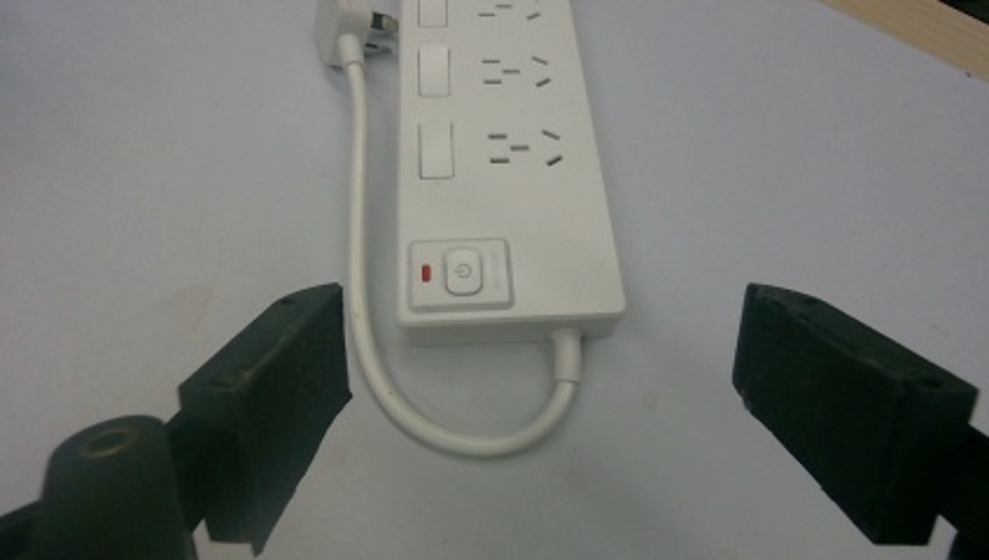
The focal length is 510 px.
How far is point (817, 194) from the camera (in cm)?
24.6
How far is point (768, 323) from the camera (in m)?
0.088
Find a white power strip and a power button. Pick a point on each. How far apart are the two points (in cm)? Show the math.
White power strip: at (509, 276), depth ~ 19.0 cm
Power button: at (463, 260), depth ~ 19.0 cm
Difference in the image plane ~ 1.8 cm
Depth difference = 19.0 - 19.0 = 0.0 cm
Straight-line distance = sqrt(difference in the image plane**2 + depth difference**2) = sqrt(1.8**2 + 0.0**2) = 1.8 cm
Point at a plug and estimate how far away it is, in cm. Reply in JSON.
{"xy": [341, 24], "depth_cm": 23.4}
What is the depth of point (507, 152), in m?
0.215
